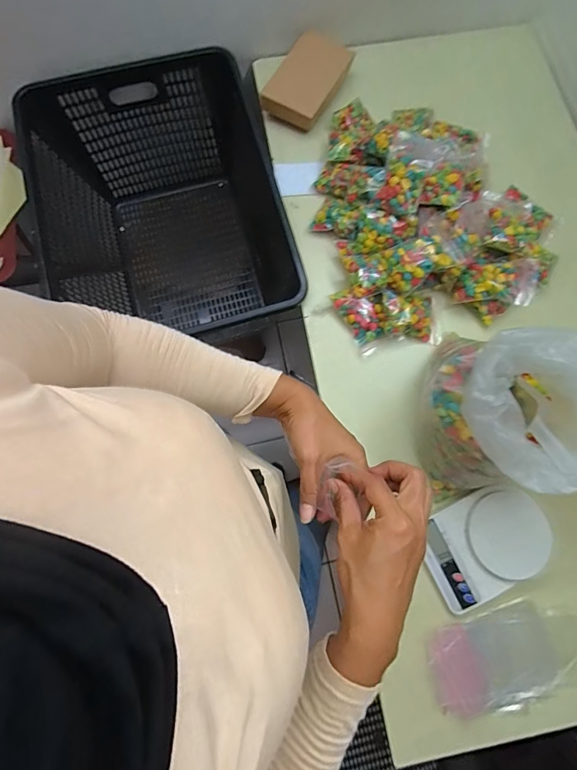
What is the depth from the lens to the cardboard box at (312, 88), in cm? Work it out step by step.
Opposite edges: (334, 40), (278, 121)
Actual span across the line of sight: about 18.8 cm
Span in pixels = sqrt((334 - 278)^2 + (121 - 40)^2) = 98 px
Focal length: about 420 px
Distance = focal length * actual span / span in pixels = 420 * 18.8 / 98 = 80.6 cm
